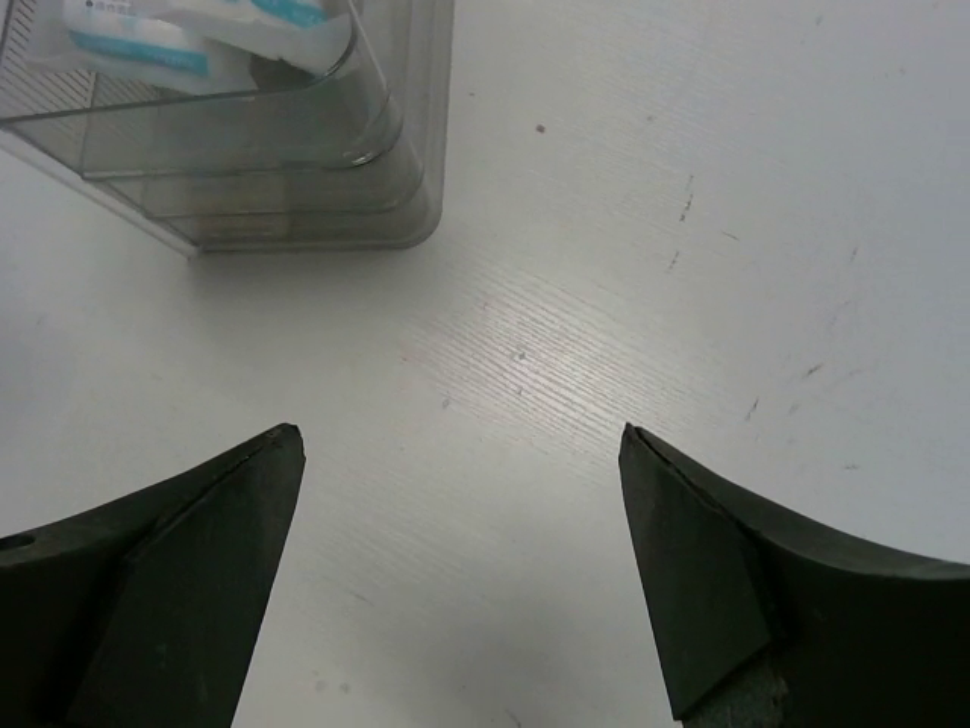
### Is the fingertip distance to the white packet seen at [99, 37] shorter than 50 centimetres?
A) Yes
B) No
A) Yes

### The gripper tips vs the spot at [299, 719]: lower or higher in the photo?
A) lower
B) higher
B) higher

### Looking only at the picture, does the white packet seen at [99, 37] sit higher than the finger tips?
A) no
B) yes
B) yes

